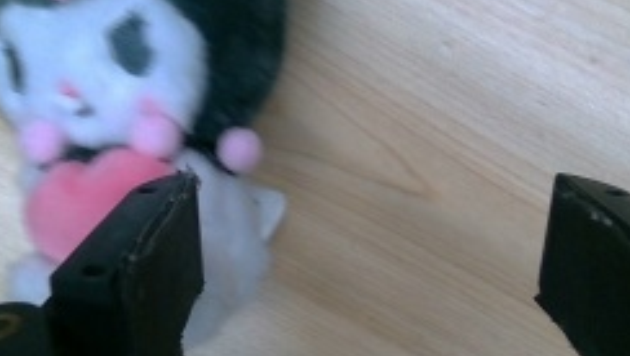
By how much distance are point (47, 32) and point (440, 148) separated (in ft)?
0.332

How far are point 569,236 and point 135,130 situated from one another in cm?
7.6

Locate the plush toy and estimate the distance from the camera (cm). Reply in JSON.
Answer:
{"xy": [127, 76], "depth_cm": 11.0}

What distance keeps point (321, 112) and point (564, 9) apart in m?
0.075

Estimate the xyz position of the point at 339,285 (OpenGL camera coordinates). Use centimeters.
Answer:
(0.7, -3.0, -15.8)

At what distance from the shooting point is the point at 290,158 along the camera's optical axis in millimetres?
159

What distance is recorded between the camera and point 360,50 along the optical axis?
0.522 ft

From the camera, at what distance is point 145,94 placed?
0.111 m

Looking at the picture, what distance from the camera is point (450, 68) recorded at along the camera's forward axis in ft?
0.519

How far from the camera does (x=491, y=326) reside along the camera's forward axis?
15.6cm

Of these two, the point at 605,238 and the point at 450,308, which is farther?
the point at 450,308

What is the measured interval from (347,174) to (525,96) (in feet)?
0.180

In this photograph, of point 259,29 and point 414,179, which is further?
point 414,179

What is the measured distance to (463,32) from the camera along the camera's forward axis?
158mm

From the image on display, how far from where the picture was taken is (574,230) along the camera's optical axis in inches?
3.57

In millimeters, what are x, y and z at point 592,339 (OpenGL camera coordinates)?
(43, -25, -86)

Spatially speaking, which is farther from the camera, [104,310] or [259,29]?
[259,29]

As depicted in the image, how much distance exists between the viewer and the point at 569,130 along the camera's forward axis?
0.515 feet
